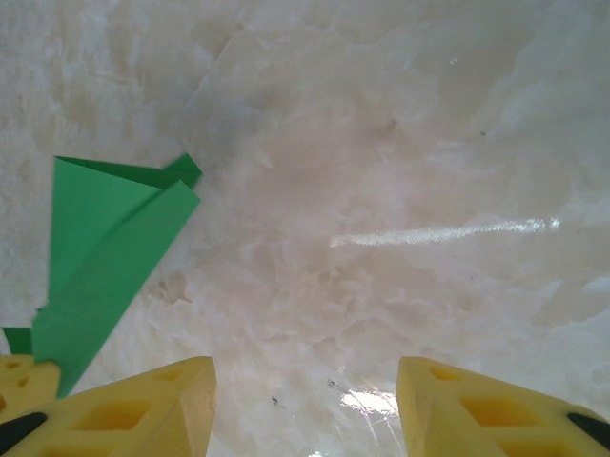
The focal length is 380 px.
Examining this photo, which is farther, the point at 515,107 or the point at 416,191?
the point at 416,191

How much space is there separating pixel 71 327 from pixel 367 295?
0.513 ft

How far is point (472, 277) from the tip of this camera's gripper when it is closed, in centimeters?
11.8

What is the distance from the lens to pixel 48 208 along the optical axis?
1.462 feet

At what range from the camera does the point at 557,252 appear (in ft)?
0.520

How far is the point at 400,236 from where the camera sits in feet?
0.649

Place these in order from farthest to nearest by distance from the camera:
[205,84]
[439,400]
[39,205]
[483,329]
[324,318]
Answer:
[39,205], [205,84], [324,318], [483,329], [439,400]

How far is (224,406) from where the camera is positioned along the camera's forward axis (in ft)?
0.953

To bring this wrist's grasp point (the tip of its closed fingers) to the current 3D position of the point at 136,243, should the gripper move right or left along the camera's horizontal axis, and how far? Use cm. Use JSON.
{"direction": "left", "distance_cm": 8.4}

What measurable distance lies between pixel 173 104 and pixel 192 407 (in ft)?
0.881

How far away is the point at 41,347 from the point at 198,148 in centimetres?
16.3

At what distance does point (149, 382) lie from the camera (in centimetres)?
7.5

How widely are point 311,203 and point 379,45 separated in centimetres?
9.4

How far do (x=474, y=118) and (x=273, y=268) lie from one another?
0.486 ft

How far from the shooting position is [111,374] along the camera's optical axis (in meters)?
0.391

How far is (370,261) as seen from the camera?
20.9cm

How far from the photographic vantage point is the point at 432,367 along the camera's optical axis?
0.269 feet

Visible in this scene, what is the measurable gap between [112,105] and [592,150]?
14.22 inches

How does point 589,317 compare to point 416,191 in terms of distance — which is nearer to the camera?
point 589,317

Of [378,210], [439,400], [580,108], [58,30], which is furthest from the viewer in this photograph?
[58,30]

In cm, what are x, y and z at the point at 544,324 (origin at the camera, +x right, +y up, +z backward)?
(10.6, -4.0, -16.4)

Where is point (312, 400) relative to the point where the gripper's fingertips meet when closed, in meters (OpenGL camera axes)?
(0.004, -0.073, -0.148)

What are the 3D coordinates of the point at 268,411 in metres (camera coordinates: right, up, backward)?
(-0.026, -0.127, -0.264)

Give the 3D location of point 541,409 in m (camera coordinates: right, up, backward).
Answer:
(0.041, -0.031, -0.064)

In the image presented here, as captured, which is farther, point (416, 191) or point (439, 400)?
point (416, 191)

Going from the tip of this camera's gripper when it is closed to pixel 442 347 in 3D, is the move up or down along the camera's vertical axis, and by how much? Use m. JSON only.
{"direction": "down", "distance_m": 0.024}

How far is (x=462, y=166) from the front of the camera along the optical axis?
177 mm
